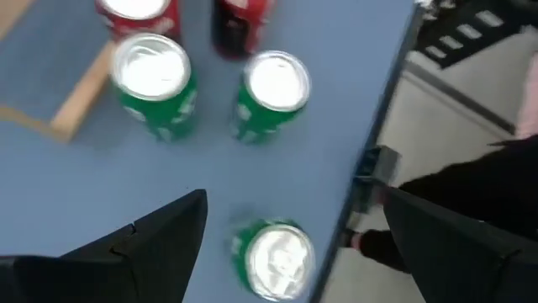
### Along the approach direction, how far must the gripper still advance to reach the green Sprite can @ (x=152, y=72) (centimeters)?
About 13.4 centimeters, forward only.

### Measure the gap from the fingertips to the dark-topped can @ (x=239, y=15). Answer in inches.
About 8.5 inches from the dark-topped can @ (x=239, y=15).

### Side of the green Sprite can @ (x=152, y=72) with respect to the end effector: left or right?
The answer is left.

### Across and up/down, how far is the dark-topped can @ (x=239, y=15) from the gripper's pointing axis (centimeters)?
You'd move 4.1 centimeters left and 9.1 centimeters up.

